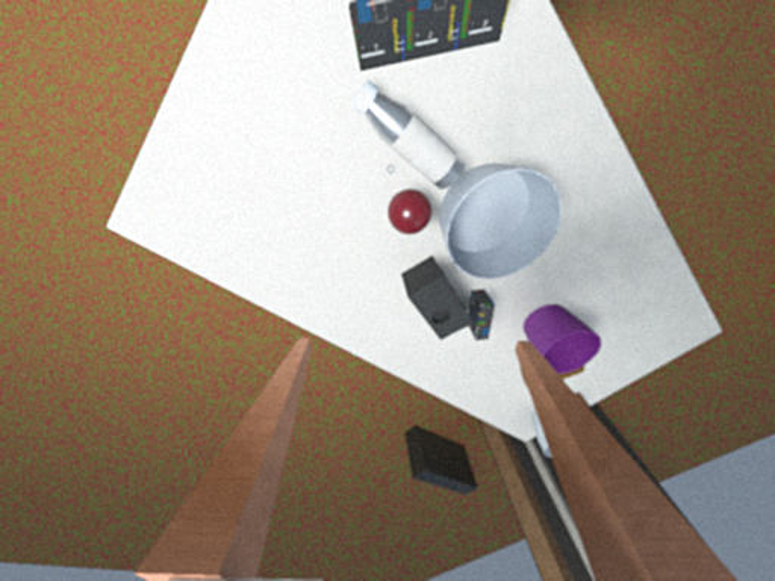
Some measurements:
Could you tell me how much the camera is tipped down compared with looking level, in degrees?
54 degrees.

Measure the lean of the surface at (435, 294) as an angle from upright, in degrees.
89 degrees.

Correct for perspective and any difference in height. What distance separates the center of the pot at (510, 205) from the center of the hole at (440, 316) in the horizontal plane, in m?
0.148 m.

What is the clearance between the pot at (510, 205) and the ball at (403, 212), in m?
0.015 m.

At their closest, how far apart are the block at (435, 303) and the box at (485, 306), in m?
0.016 m.

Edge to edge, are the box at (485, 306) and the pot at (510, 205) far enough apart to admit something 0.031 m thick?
Yep.

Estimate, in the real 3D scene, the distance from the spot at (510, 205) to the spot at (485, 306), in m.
0.151 m.

